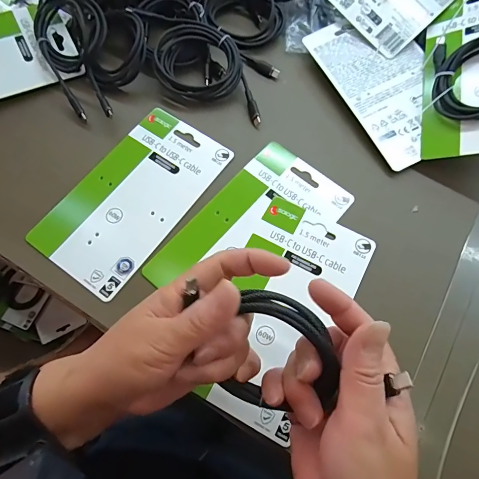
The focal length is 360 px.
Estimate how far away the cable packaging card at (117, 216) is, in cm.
33.3
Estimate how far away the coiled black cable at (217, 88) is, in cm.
36.8
